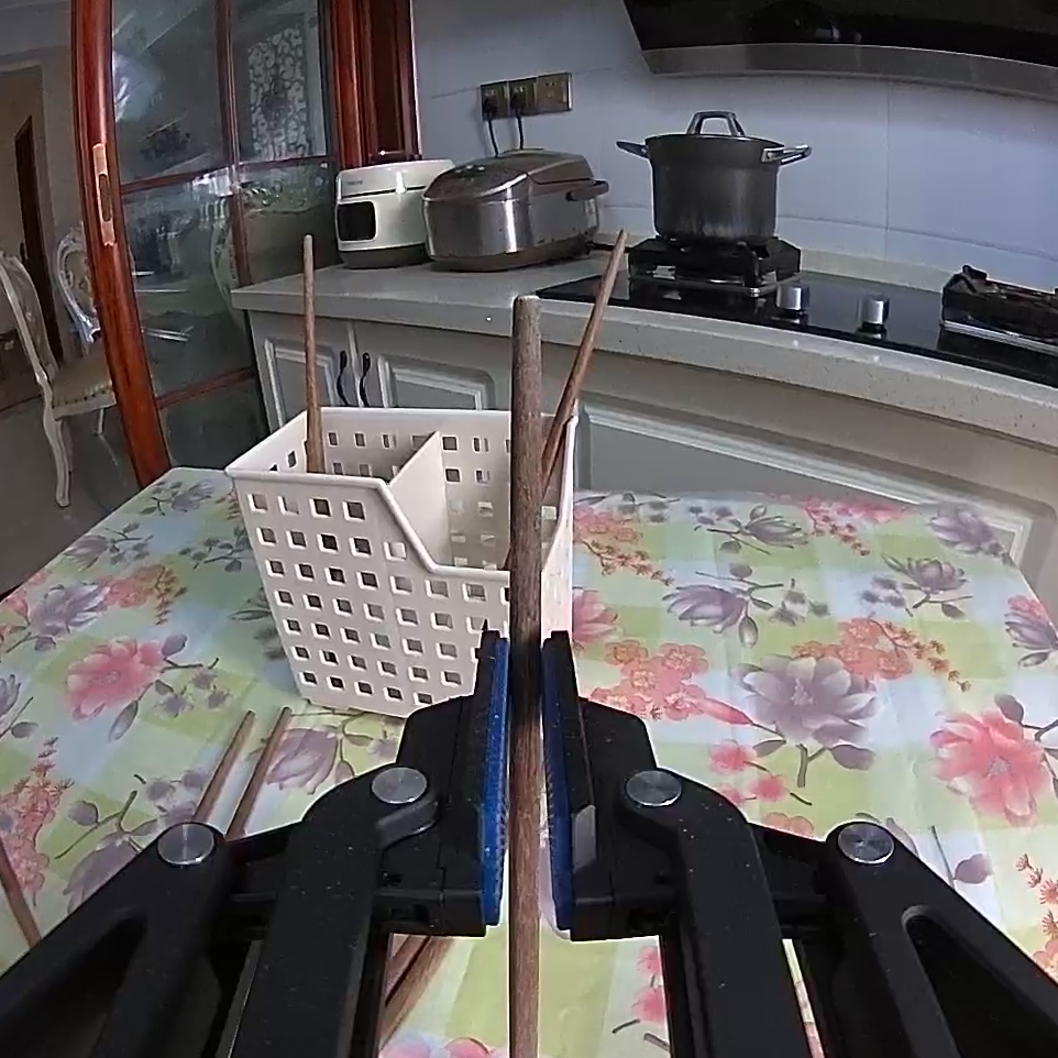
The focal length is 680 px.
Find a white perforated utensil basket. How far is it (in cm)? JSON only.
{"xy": [379, 553], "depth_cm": 29.1}
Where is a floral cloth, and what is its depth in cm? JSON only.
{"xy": [831, 663], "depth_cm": 36.5}
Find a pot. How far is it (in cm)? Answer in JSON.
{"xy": [715, 186], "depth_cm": 84.9}
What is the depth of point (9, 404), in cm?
375.0
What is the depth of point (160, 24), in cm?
109.3
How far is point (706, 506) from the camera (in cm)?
54.5
